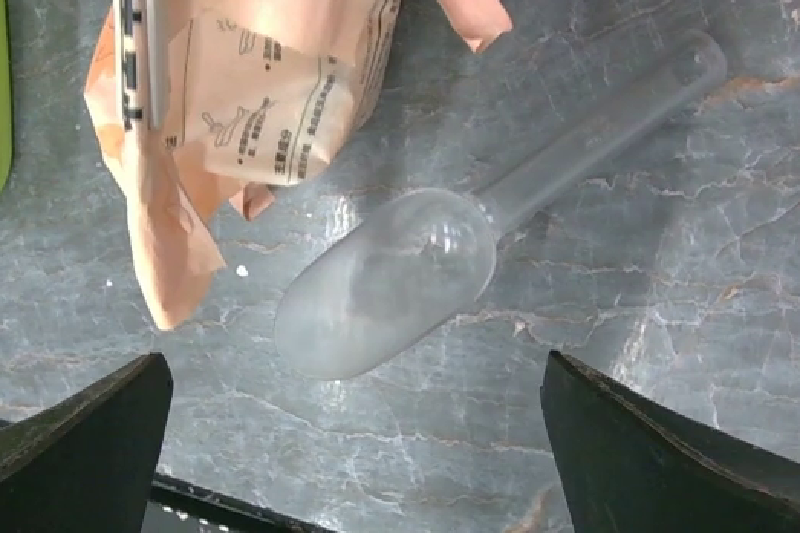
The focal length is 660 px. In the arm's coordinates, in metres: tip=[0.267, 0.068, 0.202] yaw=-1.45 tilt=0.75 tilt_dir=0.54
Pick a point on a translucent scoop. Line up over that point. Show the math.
Translucent scoop: at (406, 268)
Going straight down, the gripper lands at: (477, 265)
Offset right in the picture ≈ -0.029 m
Offset up in the picture ≈ -0.001 m
Picture right, in the arm's axes = (cos(yaw), sin(yaw)) = (cos(-1.45), sin(-1.45)) = (0.121, -0.993)
Picture up, in the arm's axes = (-sin(yaw), cos(yaw)) = (0.993, 0.121)
Move = offset right × picture right + offset up × picture up = -0.029 × (0.121, -0.993) + (-0.001) × (0.993, 0.121) = (-0.005, 0.029) m
New position = tip + move = (0.267, 0.068) + (-0.005, 0.029) = (0.262, 0.097) m
Length of the move = √((-0.005)² + 0.029²) = 0.029 m
Lined up already (within 0.02 m)? 0.029 ≥ 0.02, so no
